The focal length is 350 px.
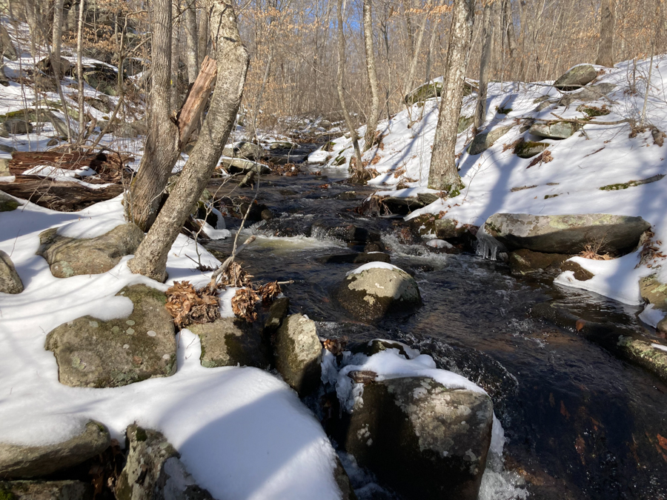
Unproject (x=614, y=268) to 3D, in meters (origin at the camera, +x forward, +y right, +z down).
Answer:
(5.70, 4.52, 0.30)

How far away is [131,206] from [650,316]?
7272 millimetres

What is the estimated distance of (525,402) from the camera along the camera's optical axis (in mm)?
3475

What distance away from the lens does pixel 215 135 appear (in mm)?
3283

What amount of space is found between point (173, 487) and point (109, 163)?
681cm

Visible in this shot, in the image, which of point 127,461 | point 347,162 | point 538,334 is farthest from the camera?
point 347,162

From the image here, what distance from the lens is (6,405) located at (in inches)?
92.1

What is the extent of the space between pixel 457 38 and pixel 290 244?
244 inches

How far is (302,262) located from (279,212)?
11.0 ft

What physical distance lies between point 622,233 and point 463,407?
190 inches

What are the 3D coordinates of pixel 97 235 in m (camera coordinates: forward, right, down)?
(4.25, -2.84, -0.17)

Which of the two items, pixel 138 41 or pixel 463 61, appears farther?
pixel 138 41

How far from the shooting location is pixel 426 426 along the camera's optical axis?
114 inches

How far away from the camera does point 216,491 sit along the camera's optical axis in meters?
2.15

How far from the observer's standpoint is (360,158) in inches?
536

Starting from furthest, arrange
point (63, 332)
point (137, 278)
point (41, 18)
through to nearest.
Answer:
point (41, 18), point (137, 278), point (63, 332)

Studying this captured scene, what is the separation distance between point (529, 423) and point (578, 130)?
9.02 metres

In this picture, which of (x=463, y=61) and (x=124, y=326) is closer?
(x=124, y=326)

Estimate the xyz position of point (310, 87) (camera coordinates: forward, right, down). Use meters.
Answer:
(32.91, -2.11, -15.19)

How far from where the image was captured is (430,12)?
1279cm

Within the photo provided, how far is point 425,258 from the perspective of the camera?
23.9 feet

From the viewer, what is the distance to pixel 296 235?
851 cm

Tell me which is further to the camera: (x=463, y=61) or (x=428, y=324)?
(x=463, y=61)
